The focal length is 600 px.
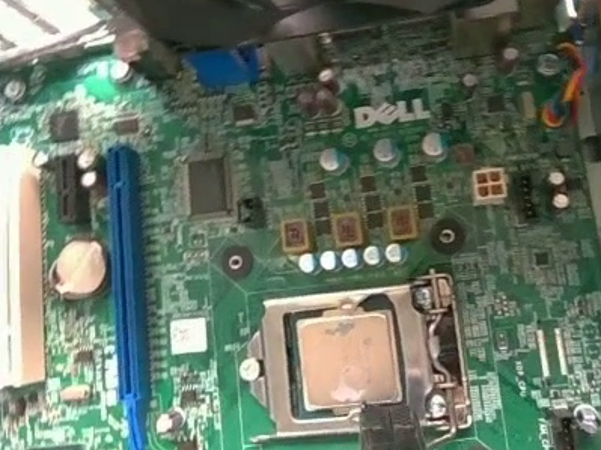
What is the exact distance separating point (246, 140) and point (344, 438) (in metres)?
0.109

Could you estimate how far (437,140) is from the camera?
0.196m

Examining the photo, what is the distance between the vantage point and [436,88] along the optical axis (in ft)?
0.679

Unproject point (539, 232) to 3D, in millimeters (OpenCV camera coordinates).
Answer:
(80, 3, 194)

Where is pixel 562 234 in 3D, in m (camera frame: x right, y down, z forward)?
(0.088, 0.003, 0.193)

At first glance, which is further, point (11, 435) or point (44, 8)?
point (11, 435)

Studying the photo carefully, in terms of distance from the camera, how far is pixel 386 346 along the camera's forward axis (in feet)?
0.636

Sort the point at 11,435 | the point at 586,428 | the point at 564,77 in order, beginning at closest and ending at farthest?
the point at 586,428 < the point at 564,77 < the point at 11,435

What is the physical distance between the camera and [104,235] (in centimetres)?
22.5

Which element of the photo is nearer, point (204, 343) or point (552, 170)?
point (552, 170)

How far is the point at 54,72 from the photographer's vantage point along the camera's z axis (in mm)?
240

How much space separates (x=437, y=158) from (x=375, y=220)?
0.030 metres

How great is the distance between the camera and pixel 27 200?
0.225m

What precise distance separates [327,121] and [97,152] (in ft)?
0.274

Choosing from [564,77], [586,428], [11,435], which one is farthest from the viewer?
[11,435]

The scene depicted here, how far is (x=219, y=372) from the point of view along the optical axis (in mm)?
212

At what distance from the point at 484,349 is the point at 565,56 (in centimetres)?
10.5

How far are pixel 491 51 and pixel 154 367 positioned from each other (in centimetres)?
16.3

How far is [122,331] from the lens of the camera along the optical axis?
0.210 m

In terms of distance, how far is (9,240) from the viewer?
219 millimetres

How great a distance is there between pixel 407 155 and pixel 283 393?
3.61 inches

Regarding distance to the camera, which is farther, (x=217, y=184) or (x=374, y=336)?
(x=217, y=184)

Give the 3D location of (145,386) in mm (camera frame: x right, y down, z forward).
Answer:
(-53, 55, 211)
